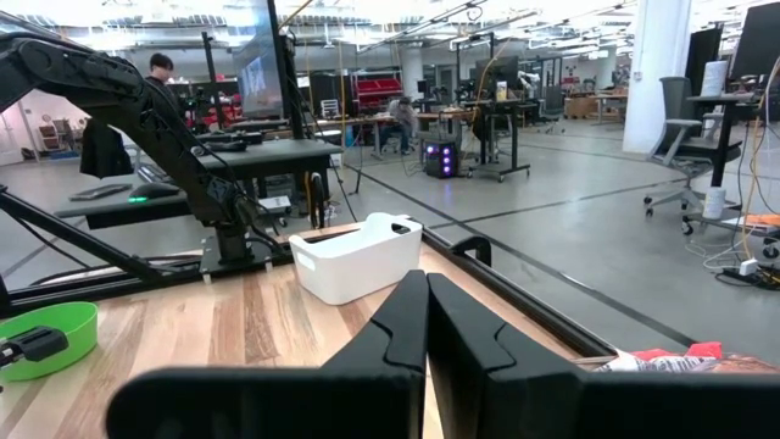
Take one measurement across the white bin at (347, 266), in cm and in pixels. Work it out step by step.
Physical size ≈ 20.3 cm
Opposite edges: (299, 275), (420, 241)
Size in the image = √((420 − 299)² + (275 − 241)²) = 126 px
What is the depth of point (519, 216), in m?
3.588
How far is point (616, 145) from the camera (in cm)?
615.4
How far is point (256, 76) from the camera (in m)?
1.226
